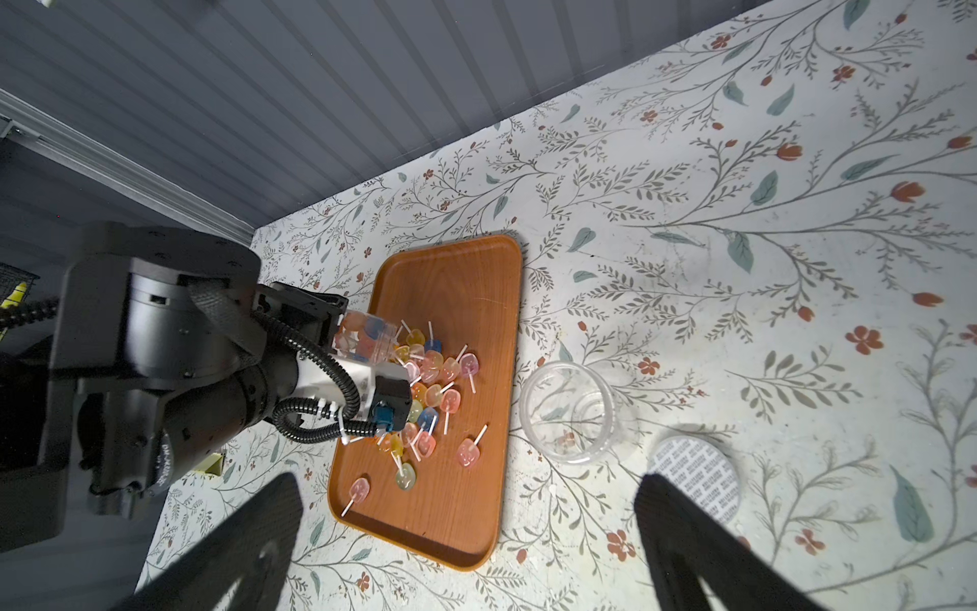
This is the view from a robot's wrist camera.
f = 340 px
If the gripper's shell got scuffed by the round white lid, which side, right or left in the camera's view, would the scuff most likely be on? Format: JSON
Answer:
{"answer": "right"}
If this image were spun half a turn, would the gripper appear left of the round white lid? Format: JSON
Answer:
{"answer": "no"}
